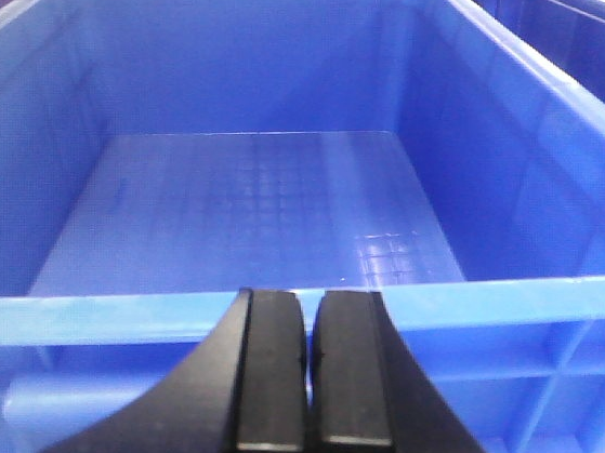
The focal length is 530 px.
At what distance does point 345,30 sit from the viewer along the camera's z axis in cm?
48.8

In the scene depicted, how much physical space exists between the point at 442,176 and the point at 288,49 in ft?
0.641

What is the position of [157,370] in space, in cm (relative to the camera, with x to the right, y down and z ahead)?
(-4.2, 4.2, 15.7)

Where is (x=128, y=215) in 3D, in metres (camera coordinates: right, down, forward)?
(-0.141, -0.009, 0.432)

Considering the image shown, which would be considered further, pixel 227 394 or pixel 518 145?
pixel 518 145

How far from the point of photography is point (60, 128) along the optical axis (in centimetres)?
41.0

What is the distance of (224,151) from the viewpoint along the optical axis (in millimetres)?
514

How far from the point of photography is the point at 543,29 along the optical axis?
0.493m

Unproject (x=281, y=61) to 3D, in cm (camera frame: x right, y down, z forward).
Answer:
(-1.9, -15.7, 50.2)

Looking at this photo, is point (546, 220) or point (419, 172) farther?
point (419, 172)

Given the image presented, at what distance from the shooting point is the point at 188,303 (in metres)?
0.146

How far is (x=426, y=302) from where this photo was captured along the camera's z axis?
14.7 centimetres

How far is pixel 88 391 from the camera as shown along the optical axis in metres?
0.153

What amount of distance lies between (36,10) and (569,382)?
38.8 centimetres

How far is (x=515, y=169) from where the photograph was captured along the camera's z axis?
0.290 meters

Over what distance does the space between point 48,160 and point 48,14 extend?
10.7 cm

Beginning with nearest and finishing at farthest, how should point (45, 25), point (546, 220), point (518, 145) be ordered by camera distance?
point (546, 220)
point (518, 145)
point (45, 25)

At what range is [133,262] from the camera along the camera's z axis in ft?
1.269

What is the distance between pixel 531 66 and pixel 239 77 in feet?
0.982

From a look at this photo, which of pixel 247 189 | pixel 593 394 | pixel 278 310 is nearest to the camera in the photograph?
pixel 278 310

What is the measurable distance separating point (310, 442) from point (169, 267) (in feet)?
1.040

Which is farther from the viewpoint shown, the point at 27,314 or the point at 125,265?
the point at 125,265

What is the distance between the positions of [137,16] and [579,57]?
1.237 feet
